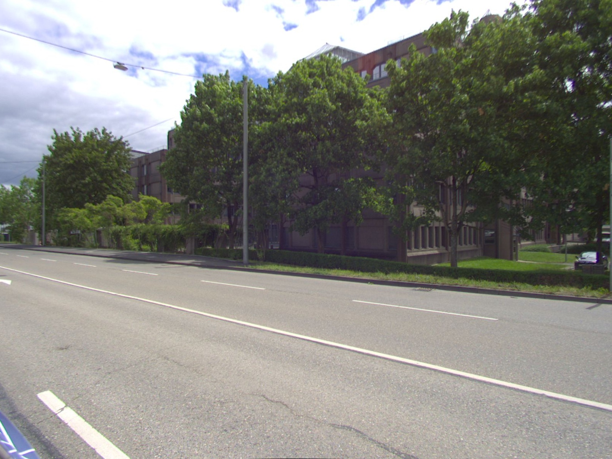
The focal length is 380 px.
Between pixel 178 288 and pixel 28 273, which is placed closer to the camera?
pixel 178 288

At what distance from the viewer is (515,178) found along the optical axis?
14.9m

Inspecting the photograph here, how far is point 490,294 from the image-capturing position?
9839mm

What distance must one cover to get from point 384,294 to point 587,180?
9853 millimetres

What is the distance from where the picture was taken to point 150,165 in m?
56.1

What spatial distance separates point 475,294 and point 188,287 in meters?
7.84

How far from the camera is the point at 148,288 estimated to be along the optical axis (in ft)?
34.9

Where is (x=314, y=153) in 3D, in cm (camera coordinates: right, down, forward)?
(47, -397, 2067)

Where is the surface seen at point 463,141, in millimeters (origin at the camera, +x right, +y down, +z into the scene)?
(6114, -3298, 14887)

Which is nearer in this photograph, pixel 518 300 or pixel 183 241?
pixel 518 300

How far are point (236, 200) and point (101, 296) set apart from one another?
1657cm

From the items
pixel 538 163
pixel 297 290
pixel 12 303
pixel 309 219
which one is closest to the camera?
pixel 12 303

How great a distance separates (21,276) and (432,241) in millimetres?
27059

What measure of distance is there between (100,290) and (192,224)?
54.4 feet

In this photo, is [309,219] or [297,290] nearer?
[297,290]

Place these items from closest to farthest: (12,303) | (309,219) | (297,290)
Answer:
(12,303)
(297,290)
(309,219)

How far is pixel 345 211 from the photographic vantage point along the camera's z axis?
20.6 meters

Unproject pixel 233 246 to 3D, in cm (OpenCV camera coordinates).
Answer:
(-564, 130, 2964)

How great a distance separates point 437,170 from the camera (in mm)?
15531

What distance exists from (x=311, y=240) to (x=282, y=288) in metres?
22.9

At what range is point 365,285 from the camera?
1178 cm

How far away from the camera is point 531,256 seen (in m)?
41.9

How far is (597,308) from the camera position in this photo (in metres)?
8.01
